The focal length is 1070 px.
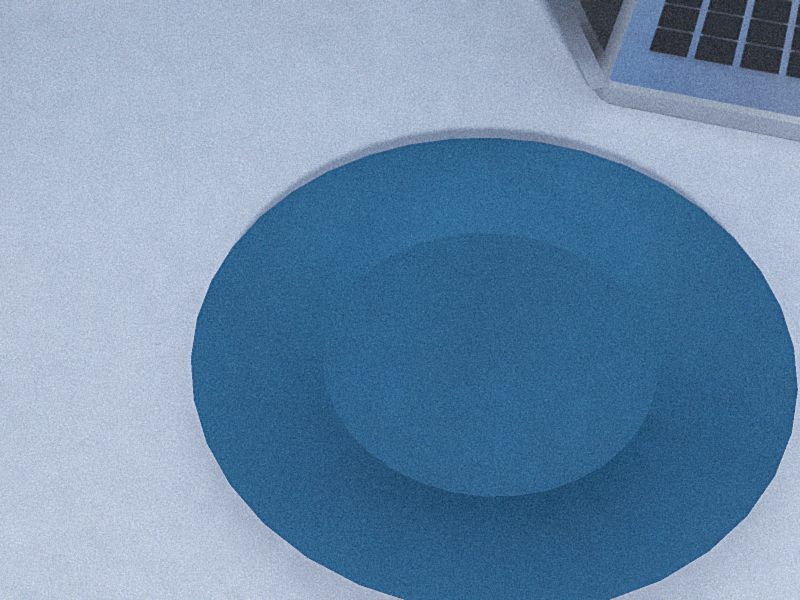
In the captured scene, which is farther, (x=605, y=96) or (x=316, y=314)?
(x=605, y=96)

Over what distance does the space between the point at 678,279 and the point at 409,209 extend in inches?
3.99

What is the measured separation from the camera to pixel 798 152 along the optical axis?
0.43 m

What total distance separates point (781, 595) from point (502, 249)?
6.03 inches

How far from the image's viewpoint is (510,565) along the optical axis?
0.30m

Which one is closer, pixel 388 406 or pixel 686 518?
pixel 686 518

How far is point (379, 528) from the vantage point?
1.025ft

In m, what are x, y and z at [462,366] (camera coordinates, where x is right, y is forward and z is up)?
(0.021, 0.360, -0.022)

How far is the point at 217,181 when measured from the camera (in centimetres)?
42.8

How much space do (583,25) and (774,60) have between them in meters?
0.09

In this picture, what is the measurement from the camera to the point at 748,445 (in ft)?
1.07

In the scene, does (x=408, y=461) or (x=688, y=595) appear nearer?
(x=688, y=595)

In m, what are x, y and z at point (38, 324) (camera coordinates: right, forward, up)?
(-0.129, 0.381, -0.009)

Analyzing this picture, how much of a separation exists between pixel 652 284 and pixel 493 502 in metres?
0.10

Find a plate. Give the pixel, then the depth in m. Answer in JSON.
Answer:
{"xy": [494, 373], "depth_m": 0.358}

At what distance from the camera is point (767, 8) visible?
0.48 m

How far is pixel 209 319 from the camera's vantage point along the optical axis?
1.190ft

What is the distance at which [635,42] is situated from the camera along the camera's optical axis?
1.522 ft
